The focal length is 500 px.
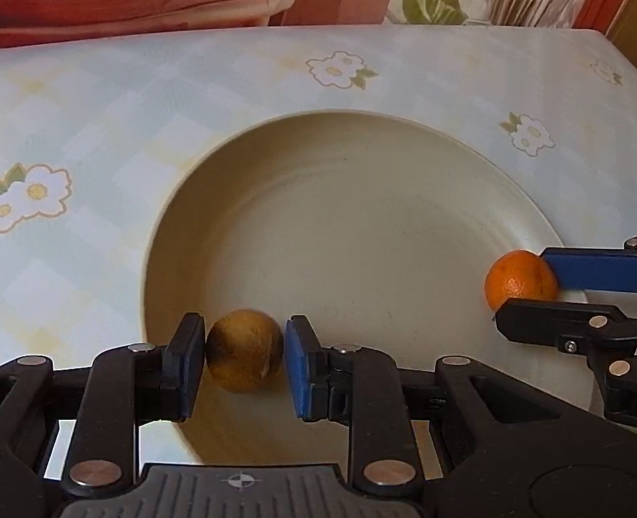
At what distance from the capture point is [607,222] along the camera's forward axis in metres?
0.29

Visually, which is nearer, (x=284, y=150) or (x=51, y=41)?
(x=284, y=150)

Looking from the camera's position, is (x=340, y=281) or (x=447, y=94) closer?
(x=340, y=281)

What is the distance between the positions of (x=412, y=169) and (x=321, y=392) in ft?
0.52

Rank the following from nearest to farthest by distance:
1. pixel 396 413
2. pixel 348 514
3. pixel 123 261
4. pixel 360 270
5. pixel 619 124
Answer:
pixel 348 514 < pixel 396 413 < pixel 123 261 < pixel 360 270 < pixel 619 124

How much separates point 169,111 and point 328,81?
0.10 meters

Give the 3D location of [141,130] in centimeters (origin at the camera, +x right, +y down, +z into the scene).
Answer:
(-8.8, -6.4, 23.5)

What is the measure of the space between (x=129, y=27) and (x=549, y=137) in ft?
1.10

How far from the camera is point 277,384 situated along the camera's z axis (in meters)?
0.18

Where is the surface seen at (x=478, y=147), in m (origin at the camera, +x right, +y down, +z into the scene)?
(0.100, -0.066, 0.294)

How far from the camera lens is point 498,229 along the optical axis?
24.2cm

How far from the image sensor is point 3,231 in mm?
187

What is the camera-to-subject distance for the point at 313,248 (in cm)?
21.7

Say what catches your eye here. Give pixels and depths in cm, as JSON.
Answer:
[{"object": "cream plate", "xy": [359, 184], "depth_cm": 24.1}, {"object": "small brown fruit", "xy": [244, 351], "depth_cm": 15.2}]

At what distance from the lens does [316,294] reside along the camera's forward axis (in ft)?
0.68

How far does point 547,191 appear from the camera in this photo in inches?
11.45

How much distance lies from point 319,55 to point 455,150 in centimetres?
11.8

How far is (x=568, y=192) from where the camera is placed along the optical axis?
0.30m
